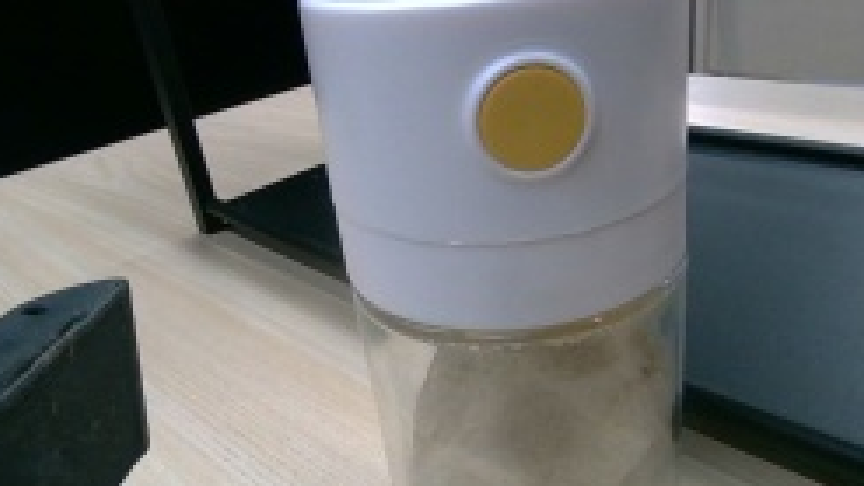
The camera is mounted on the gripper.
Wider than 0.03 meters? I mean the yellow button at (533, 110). no
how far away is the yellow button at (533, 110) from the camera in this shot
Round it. About 4 inches.
